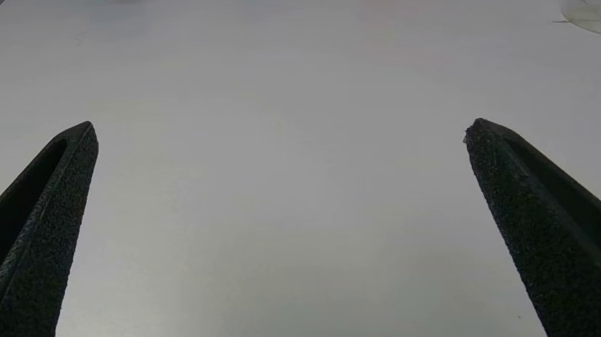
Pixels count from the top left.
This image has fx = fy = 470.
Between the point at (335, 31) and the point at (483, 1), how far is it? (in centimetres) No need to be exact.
~17 cm
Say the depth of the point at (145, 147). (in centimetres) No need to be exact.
~31 cm
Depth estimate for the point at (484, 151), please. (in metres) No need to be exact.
~0.12 m
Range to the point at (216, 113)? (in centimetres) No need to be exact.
~34 cm
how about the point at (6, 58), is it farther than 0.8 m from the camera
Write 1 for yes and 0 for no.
0
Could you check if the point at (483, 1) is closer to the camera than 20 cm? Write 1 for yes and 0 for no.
0
